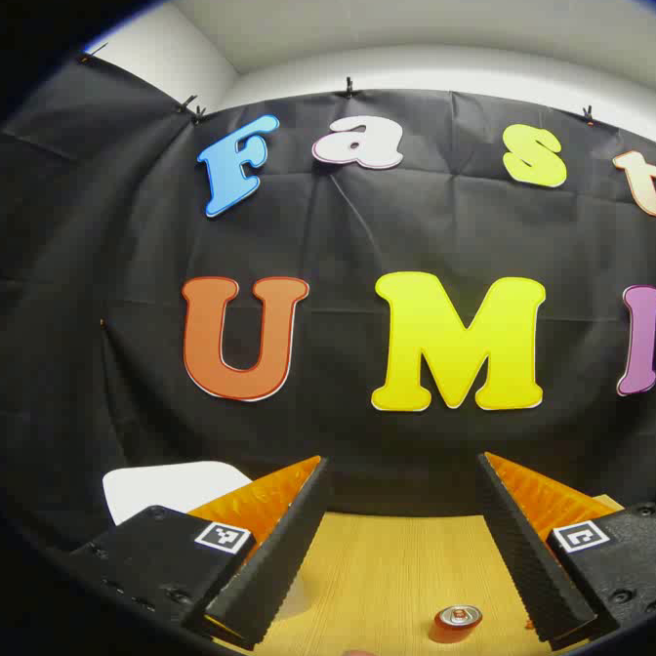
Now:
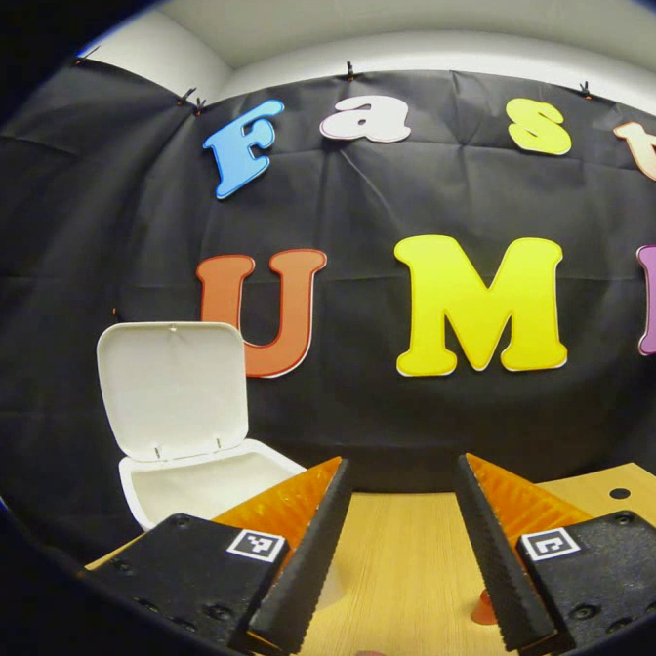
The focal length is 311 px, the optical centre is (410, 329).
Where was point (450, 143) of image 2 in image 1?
[442, 172]
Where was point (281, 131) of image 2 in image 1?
[274, 149]
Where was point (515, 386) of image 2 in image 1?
[489, 424]
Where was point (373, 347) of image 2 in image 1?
[349, 380]
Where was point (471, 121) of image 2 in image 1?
[465, 148]
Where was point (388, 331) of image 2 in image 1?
[364, 366]
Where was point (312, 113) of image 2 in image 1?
[307, 132]
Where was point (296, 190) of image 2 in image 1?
[283, 214]
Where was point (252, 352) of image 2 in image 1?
[232, 376]
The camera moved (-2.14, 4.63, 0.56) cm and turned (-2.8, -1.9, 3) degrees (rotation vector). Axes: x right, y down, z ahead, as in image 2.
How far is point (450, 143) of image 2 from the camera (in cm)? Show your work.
In image 1: (442, 172)
Lens distortion: too large to triangulate
Depth ≈ 58.1 cm
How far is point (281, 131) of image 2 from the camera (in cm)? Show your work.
In image 1: (274, 149)
Lens distortion: too large to triangulate
Depth ≈ 58.1 cm
